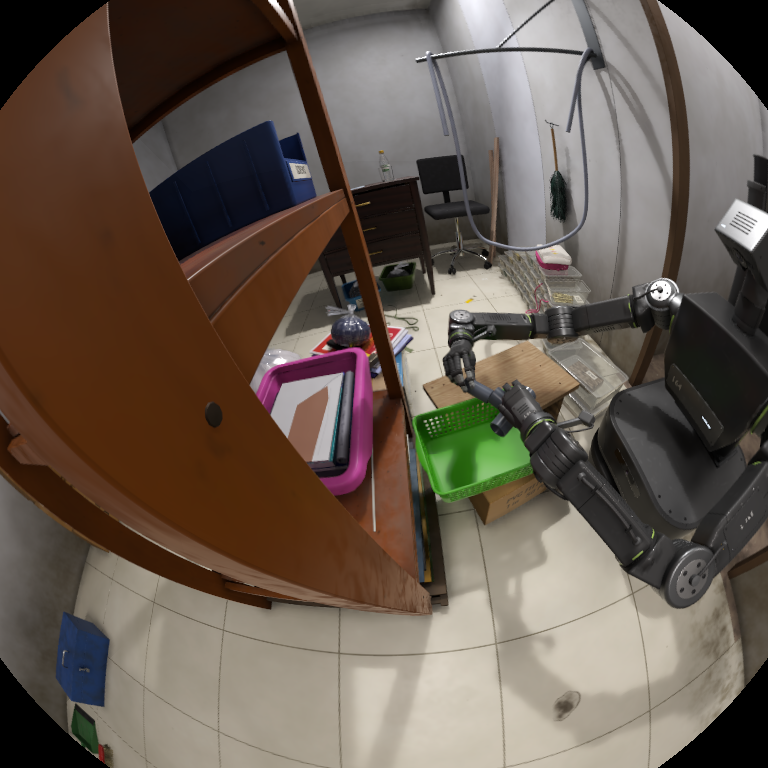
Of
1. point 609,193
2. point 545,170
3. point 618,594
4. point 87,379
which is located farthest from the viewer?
point 545,170

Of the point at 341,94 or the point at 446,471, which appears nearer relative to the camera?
the point at 446,471

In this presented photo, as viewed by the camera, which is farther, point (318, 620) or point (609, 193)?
point (609, 193)

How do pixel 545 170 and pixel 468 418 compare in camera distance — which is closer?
pixel 468 418

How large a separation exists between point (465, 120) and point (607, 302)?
237.1cm

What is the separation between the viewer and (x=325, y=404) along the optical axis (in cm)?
71.9

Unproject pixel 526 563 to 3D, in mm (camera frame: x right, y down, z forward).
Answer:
(377, 475, 582)

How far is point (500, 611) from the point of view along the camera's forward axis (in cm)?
50.8

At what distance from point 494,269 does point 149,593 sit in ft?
9.01

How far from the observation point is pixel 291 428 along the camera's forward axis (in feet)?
2.23

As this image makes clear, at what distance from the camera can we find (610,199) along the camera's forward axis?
26.77 inches

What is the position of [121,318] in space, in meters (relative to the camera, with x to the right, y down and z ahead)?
(-0.058, -0.014, 0.043)

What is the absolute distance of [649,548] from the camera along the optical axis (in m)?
0.21

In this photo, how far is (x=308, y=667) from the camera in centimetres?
46.9

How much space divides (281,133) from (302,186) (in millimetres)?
2593

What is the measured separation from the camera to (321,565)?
0.371 ft

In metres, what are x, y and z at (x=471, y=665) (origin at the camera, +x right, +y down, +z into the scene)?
(0.210, 0.676, 0.418)

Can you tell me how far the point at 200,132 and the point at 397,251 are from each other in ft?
8.25

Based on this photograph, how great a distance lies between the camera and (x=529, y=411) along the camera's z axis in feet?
1.40

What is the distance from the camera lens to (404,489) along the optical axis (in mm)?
596

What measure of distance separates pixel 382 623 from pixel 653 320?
100.9cm

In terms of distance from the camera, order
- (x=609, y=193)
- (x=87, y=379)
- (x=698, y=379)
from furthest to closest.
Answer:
(x=609, y=193), (x=698, y=379), (x=87, y=379)

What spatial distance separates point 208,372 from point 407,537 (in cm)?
54.8
